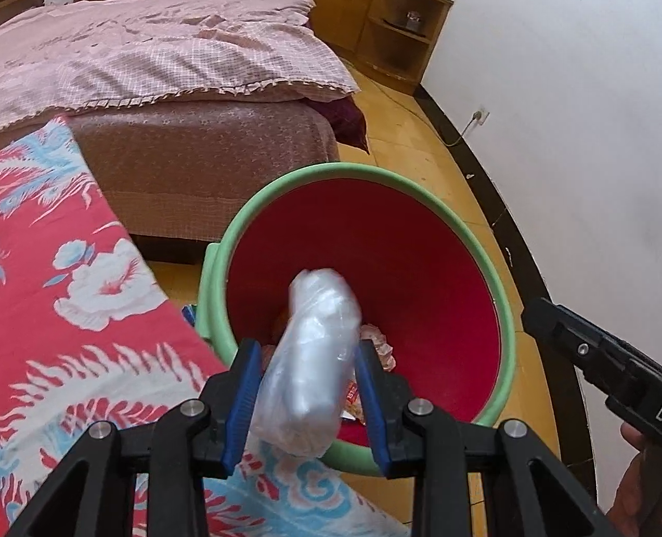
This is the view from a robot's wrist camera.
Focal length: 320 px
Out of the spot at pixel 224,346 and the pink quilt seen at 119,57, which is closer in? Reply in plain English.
The spot at pixel 224,346 is in front.

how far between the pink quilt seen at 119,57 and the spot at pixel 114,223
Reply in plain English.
0.548 metres or so.

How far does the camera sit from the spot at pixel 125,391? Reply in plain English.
Looks like 0.121 metres.

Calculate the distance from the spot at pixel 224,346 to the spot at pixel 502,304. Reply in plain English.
Somewhere around 0.227 metres.

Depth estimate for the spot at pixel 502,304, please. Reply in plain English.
0.252 metres, roughly.

